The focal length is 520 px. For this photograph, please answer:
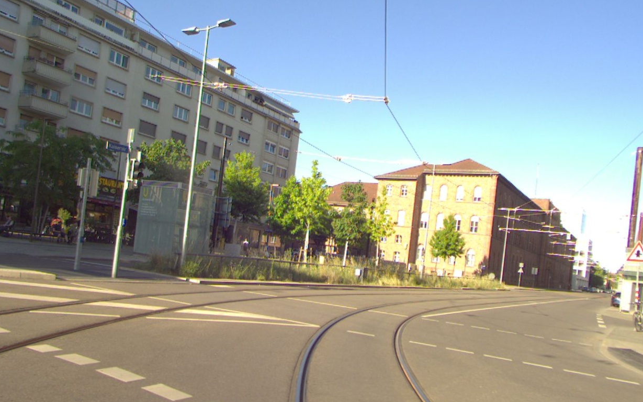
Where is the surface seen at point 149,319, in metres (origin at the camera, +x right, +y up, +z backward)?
(-3.18, -2.10, -9.29)

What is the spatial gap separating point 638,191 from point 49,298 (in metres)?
46.0

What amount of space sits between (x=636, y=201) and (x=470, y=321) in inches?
1346

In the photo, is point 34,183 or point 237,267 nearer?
point 237,267

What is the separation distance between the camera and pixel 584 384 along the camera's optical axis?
838cm

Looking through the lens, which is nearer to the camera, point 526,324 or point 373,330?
point 373,330

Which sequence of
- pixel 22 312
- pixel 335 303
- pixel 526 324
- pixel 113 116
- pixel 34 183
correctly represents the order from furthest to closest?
pixel 113 116 > pixel 34 183 > pixel 526 324 > pixel 335 303 > pixel 22 312

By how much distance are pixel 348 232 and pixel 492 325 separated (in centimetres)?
3436

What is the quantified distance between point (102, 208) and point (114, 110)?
9792mm

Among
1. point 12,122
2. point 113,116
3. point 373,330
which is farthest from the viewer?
point 113,116

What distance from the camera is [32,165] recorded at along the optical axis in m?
31.1

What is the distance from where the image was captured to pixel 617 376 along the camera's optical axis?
31.4ft

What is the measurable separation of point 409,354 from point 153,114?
50.5 m

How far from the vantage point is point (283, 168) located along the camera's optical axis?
73922 mm

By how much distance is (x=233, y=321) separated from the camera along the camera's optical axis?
1011 cm

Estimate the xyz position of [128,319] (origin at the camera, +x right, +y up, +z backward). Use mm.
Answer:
(-3458, -2034, -8997)

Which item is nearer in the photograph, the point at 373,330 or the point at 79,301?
the point at 79,301

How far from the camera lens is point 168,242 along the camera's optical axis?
95.6 feet

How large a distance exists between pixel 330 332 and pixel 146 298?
484 cm

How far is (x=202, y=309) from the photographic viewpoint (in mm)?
11593

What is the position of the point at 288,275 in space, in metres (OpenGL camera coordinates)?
(-1.55, -3.32, -23.74)

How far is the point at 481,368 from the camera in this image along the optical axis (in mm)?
8612

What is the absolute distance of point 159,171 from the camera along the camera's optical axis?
127 ft
